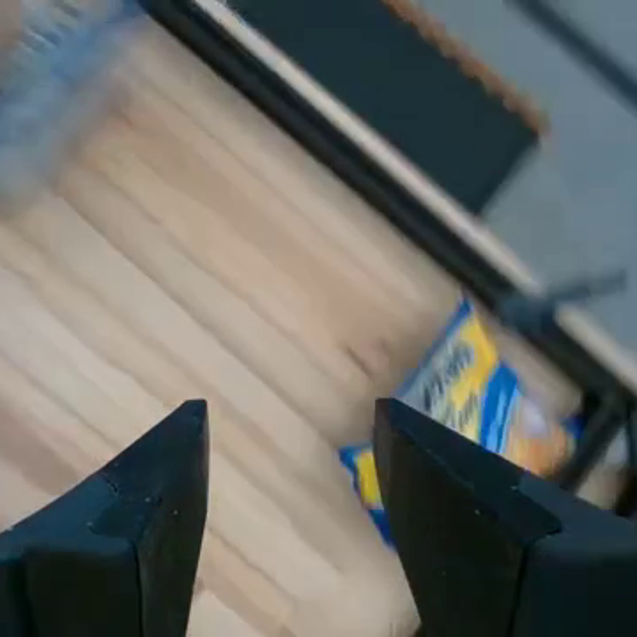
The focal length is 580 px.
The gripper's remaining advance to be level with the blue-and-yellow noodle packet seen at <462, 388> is 20.7 cm.
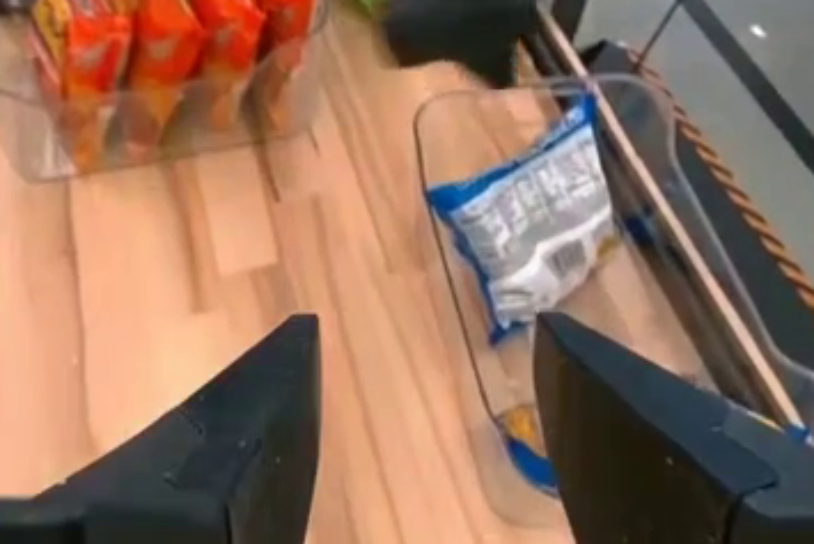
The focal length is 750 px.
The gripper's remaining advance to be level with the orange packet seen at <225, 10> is 43.2 cm.
